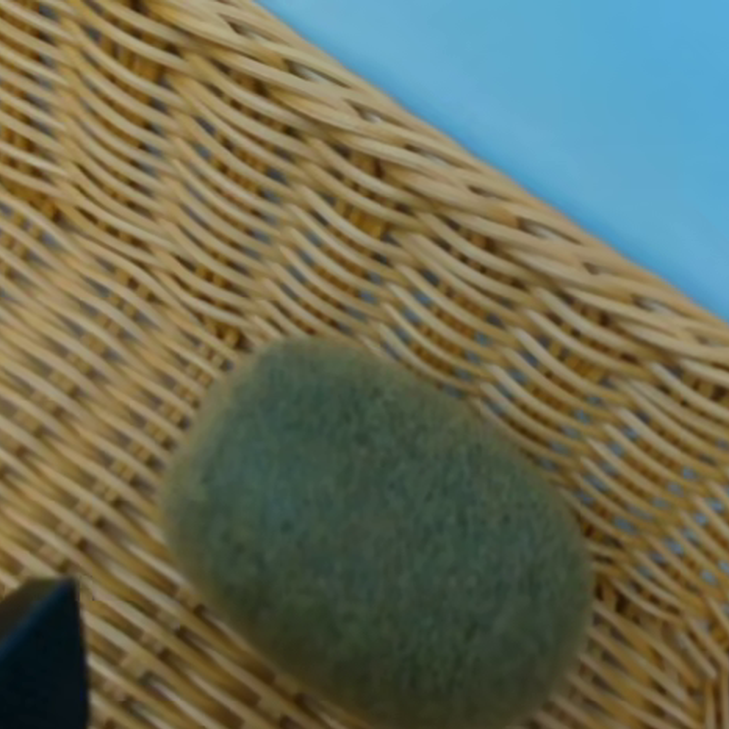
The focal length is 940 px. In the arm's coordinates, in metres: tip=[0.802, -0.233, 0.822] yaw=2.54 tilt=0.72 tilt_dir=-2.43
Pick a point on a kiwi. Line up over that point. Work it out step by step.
Kiwi: pixel (380, 532)
Spot straight below the gripper: (367, 633)
Offset right in the image ≈ 0.001 m
Offset up in the image ≈ 0.016 m
Image right, in the arm's axes = (cos(yaw), sin(yaw)) = (cos(2.54), sin(2.54)) = (-0.824, 0.566)
Image up, in the arm's axes = (-sin(yaw), cos(yaw)) = (-0.566, -0.824)
Move = offset right * image right + offset up * image up = 0.001 * (-0.824, 0.566) + 0.016 * (-0.566, -0.824) = (-0.010, -0.013) m
Goal = tip + move = (0.802, -0.233) + (-0.010, -0.013) = (0.792, -0.246) m
Length of the move = sqrt((-0.010)^2 + (-0.013)^2) = 0.016 m
Lined up to begin with (within 0.02 m)? 0.016 < 0.02, so yes
